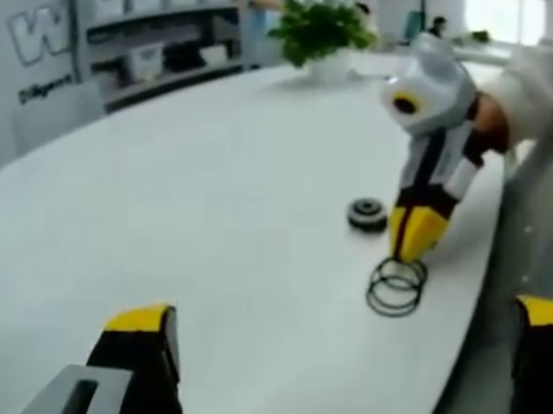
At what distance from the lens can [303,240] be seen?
11.75 inches

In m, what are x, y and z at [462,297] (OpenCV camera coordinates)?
(0.148, 0.081, 0.203)

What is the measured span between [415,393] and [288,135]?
1.574 feet

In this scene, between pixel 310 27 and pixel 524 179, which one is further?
pixel 310 27

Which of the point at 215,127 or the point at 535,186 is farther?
the point at 215,127

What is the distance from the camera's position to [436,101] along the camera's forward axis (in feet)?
0.686

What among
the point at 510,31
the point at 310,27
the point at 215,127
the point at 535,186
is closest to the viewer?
the point at 535,186

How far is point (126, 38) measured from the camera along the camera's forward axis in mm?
2094

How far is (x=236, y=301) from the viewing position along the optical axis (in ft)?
0.801

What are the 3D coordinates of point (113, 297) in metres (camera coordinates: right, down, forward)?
(-0.165, 0.092, 0.255)

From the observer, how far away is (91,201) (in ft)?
1.391

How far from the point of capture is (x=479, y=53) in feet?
7.278

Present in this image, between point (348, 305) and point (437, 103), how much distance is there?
18.3cm

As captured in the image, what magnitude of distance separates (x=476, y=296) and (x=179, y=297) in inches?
10.12

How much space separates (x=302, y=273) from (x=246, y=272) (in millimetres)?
52

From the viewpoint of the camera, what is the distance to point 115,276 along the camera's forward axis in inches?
10.99

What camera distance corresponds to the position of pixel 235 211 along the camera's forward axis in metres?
0.358

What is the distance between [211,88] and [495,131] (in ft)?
3.476

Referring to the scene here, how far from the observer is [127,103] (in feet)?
7.511

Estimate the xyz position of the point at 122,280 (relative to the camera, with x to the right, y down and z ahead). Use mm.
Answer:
(-163, 80, 275)

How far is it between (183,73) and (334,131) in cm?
205.5

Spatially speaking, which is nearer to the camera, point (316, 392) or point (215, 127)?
point (316, 392)

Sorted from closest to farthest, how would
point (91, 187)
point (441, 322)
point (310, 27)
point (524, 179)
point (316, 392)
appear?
1. point (316, 392)
2. point (441, 322)
3. point (524, 179)
4. point (91, 187)
5. point (310, 27)
